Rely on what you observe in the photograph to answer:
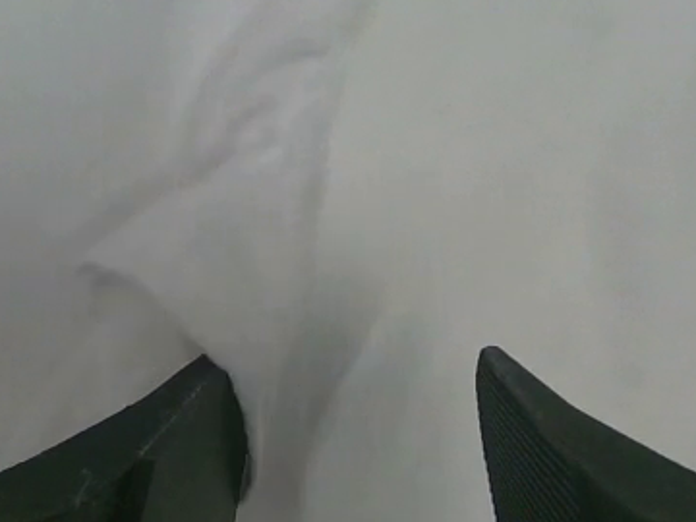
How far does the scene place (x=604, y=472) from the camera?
0.270 feet

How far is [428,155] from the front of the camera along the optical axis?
178 mm

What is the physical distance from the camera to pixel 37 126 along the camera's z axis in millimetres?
150

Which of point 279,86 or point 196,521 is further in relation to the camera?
point 279,86

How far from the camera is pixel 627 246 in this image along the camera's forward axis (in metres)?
0.203

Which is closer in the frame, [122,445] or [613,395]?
[122,445]

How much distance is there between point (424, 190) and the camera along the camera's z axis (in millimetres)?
180

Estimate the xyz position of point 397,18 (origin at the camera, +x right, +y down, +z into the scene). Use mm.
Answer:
(11, -54, 169)

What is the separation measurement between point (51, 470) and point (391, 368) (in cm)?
11.2

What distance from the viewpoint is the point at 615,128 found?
19.4 cm

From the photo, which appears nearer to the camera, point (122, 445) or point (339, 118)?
point (122, 445)

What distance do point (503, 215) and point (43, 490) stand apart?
136mm

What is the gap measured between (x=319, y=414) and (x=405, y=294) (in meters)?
0.035

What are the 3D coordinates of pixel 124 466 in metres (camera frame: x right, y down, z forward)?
(-0.025, 0.023, 0.084)

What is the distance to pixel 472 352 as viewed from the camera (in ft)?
0.634

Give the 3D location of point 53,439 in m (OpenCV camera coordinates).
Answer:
(-0.063, 0.038, 0.163)

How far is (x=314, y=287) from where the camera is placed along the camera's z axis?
176 millimetres

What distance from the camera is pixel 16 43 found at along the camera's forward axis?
14.6cm

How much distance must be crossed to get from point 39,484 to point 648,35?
0.176m

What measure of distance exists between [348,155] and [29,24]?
0.070 m

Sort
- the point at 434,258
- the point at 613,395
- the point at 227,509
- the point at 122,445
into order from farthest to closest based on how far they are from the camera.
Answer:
the point at 613,395, the point at 434,258, the point at 227,509, the point at 122,445

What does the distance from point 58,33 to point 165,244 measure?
46 millimetres

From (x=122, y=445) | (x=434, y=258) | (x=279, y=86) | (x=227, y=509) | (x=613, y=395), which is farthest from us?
(x=613, y=395)
